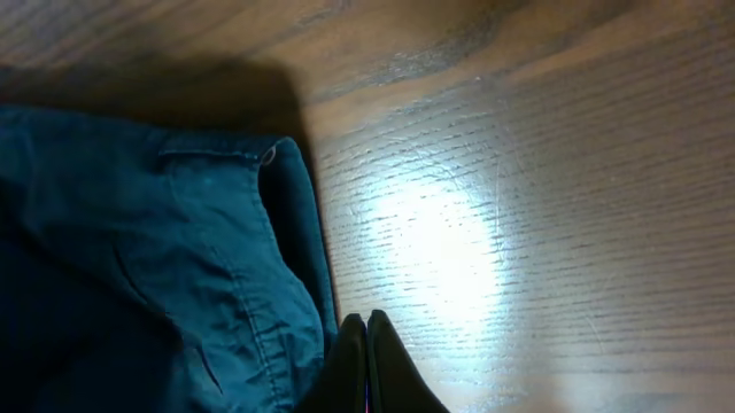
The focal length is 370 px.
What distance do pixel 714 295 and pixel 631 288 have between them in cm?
3.1

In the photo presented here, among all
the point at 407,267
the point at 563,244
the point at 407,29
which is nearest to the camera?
the point at 407,29

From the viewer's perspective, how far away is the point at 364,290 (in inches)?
8.35

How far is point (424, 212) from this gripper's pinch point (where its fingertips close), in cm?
9.4

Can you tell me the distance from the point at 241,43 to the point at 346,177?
75mm

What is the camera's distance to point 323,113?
6.61 inches

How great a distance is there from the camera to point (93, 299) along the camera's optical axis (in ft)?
0.666

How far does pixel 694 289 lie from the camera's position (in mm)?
162

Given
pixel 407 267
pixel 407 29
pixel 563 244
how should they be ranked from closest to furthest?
pixel 407 29 → pixel 563 244 → pixel 407 267

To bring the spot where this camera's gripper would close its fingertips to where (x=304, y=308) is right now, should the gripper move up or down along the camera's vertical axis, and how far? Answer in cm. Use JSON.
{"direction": "down", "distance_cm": 2.0}

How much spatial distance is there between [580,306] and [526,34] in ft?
0.426

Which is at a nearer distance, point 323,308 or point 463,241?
point 463,241

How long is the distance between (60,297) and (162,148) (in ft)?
0.375

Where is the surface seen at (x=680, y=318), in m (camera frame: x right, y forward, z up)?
(0.146, 0.170, -0.052)

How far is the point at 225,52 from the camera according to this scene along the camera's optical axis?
0.544ft

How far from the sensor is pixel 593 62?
13.2 cm

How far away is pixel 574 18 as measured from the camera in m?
0.128

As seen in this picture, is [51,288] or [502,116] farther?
[51,288]

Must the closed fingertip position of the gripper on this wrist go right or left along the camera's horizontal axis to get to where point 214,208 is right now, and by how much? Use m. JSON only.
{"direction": "left", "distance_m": 0.063}

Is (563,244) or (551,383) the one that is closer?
(563,244)

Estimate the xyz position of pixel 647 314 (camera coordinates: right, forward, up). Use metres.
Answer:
(0.133, 0.174, -0.052)

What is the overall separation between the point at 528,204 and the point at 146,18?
191 mm

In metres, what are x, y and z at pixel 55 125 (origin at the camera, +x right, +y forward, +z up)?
(-0.149, 0.178, 0.038)

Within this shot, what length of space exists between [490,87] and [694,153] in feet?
0.257

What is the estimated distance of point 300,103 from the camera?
0.553 ft

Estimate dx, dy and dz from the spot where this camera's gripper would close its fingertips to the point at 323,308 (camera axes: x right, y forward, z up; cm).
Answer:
(-2.3, 11.8, -2.4)

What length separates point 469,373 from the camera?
0.222 meters
